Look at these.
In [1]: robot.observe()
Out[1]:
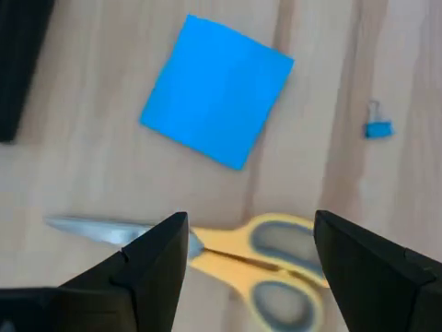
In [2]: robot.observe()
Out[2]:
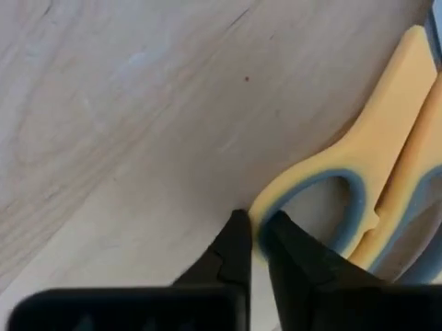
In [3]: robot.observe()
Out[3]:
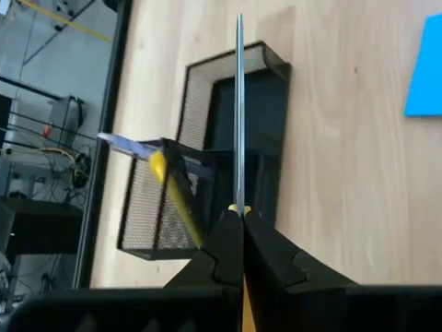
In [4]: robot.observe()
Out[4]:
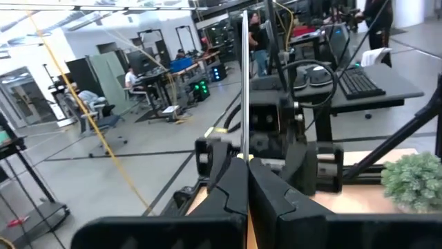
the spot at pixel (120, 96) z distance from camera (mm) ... 5520
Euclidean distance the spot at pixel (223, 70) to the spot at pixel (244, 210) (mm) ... 6247
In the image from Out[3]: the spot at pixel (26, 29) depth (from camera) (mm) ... 4408
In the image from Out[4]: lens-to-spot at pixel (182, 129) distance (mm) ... 3905
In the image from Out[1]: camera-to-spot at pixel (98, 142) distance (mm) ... 197
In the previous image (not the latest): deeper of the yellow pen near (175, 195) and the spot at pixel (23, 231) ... spot at pixel (23, 231)
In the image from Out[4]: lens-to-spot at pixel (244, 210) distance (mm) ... 61
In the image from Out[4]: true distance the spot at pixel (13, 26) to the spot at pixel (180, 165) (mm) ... 4918
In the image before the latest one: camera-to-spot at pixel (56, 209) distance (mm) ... 1980
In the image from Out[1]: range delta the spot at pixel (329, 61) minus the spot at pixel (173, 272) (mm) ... 110
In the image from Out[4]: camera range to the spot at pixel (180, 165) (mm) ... 2796
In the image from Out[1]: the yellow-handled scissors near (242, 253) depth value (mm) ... 182
